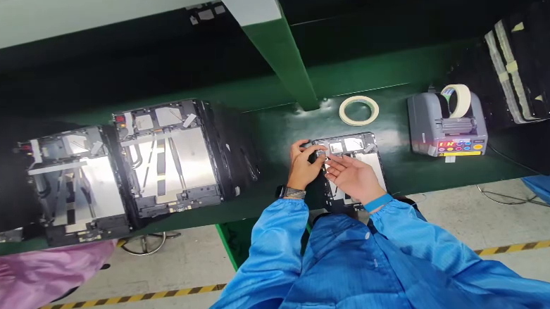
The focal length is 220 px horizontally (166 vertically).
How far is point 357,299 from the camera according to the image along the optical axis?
24.3 centimetres

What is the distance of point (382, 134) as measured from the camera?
1.749 feet

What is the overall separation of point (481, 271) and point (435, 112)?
1.193ft

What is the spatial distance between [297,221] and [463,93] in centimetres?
46.1

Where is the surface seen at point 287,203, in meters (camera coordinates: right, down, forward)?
(0.028, 0.130, 0.457)

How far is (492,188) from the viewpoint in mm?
1048

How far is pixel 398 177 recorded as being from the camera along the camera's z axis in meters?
0.53

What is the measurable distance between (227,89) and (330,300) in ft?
2.34

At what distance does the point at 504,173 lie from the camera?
0.46 meters

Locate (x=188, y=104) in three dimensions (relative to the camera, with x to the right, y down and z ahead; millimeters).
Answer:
(-142, -113, 416)

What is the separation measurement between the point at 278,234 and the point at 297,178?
0.14 metres

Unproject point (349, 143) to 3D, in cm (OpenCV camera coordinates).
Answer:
(18.2, -3.5, 51.3)

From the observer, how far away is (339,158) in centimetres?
51.1

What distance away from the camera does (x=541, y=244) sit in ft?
3.47

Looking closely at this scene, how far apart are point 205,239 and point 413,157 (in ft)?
4.94

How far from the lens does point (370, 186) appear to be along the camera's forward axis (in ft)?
1.37

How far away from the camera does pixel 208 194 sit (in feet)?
1.33

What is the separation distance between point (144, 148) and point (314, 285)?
39.6 cm
